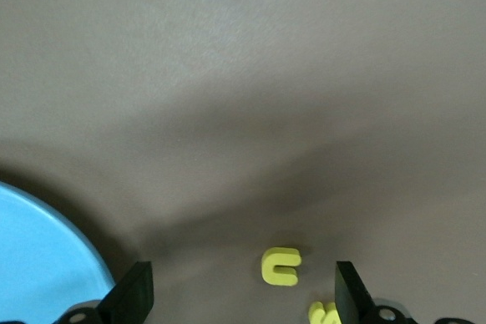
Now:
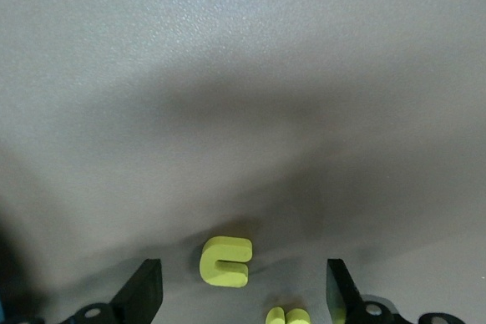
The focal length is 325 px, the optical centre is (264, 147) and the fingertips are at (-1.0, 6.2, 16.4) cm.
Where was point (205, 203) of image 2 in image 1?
[259, 219]
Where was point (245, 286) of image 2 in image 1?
[296, 284]
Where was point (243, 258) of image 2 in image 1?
[294, 263]
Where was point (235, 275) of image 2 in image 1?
[288, 276]
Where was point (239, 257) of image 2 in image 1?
[291, 262]
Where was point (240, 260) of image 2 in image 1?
[292, 264]
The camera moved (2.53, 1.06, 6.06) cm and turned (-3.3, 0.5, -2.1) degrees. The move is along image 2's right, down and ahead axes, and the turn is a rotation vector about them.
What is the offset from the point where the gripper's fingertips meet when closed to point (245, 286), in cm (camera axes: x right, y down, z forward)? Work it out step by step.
Match in image 1: (296, 284)
Lens distortion: small
Corrected for the turn = (296, 284) rotated by (3.3, -0.5, 2.1) degrees = (288, 263)
Parallax in x = 288 - 245 = 43 px
Pixels from centre = 288 - 264 = 24 px
Depth = (focal length * move right - pixels from centre * move ahead) / parallax = (325 * 2.53 - 24 * 6.06) / 43 = (822.25 - 145.44) / 43 = 676.81 / 43 = 15.7 cm
Right of the camera = (x - centre x) * depth / focal length = (245 - 264) * 15.7 / 325 = -0.9 cm
Down from the camera = (y - centre y) * depth / focal length = (286 - 147) * 15.7 / 325 = 6.7 cm
Offset = (right, down, depth) - fingertips = (-0.9, 6.7, 15.7) - (-1.0, 6.2, 16.4) = (0.1, 0.5, -0.7) cm
Would closing now pinch that exact spot? yes
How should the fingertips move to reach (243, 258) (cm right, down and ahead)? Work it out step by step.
Match in image 1: (294, 263)
Lens distortion: small
Corrected for the turn = (294, 263) rotated by (3.3, -0.5, 2.1) degrees = (287, 243)
Parallax in x = 287 - 243 = 44 px
Pixels from centre = 287 - 264 = 23 px
Depth = (focal length * move right - pixels from centre * move ahead) / parallax = (325 * 2.53 - 23 * 6.06) / 44 = (822.25 - 139.38) / 44 = 682.87 / 44 = 15.5 cm
Right of the camera = (x - centre x) * depth / focal length = (243 - 264) * 15.5 / 325 = -1.0 cm
Down from the camera = (y - centre y) * depth / focal length = (258 - 147) * 15.5 / 325 = 5.3 cm
Offset = (right, down, depth) - fingertips = (-1.0, 5.3, 15.5) - (-1.0, 6.2, 16.4) = (0.0, -0.9, -0.9) cm
Would closing now pinch that exact spot? yes
